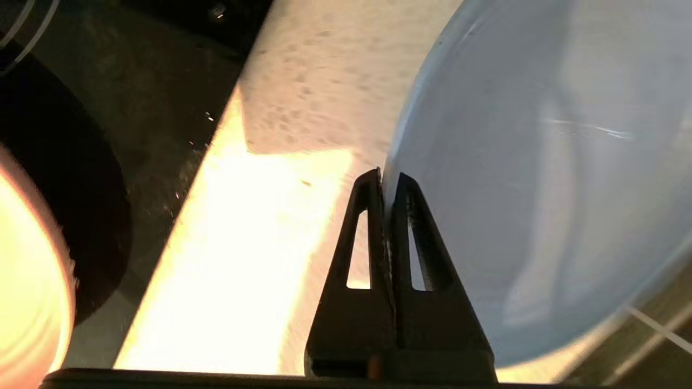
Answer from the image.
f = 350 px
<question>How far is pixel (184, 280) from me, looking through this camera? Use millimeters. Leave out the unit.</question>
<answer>185</answer>
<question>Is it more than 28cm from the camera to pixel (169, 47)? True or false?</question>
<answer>false</answer>
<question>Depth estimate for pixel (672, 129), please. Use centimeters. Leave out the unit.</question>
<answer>17.5</answer>
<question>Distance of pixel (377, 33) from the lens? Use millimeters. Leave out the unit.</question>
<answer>144</answer>
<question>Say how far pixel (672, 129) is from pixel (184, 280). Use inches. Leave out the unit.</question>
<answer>10.4</answer>
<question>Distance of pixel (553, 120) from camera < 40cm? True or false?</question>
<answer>true</answer>
